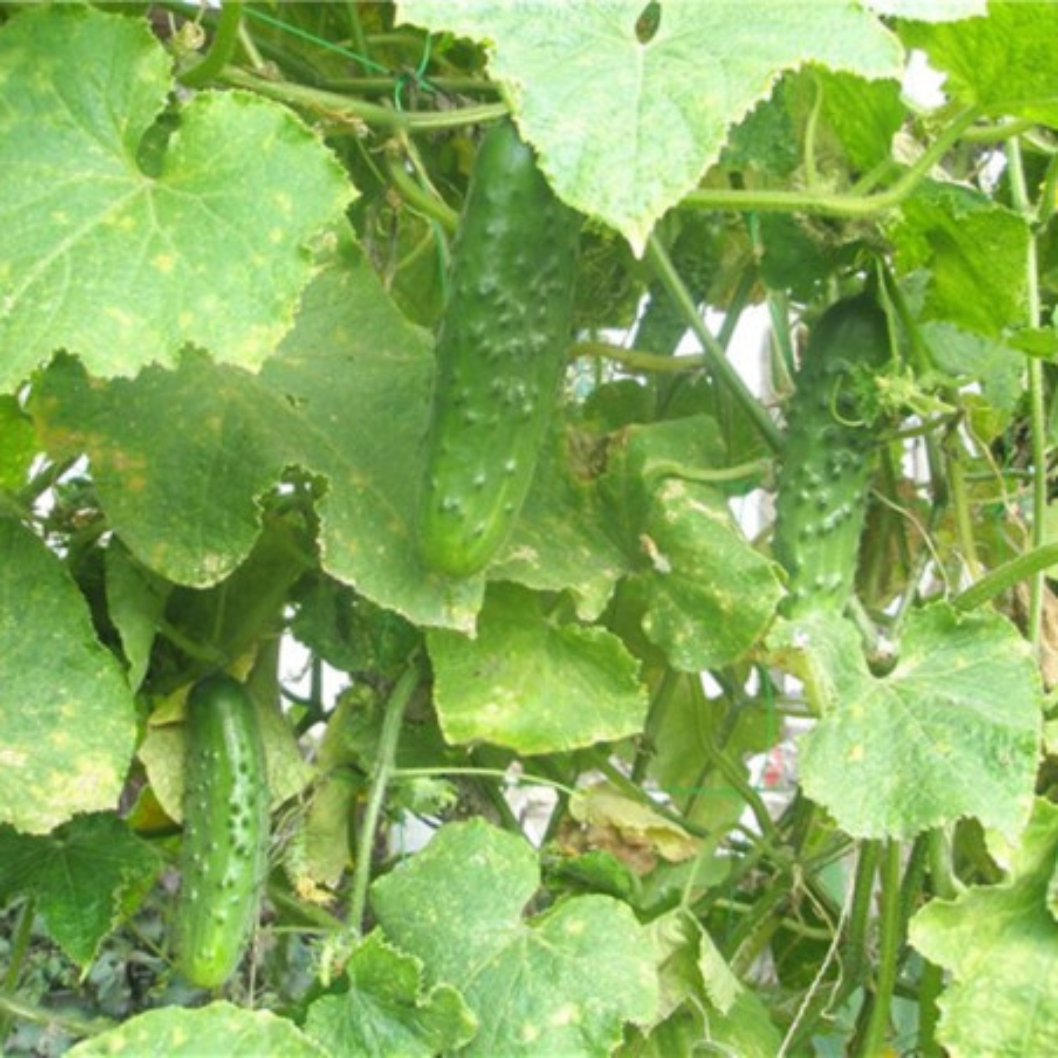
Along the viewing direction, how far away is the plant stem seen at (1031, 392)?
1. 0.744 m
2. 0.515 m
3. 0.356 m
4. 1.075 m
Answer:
4. 1.075 m
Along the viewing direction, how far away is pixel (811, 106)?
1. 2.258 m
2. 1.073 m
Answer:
2. 1.073 m
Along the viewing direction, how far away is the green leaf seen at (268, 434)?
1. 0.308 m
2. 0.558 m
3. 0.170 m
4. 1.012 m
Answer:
4. 1.012 m
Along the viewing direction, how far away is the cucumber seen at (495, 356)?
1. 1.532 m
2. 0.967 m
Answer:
2. 0.967 m
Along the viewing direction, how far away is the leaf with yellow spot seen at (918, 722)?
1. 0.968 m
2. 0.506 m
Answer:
1. 0.968 m
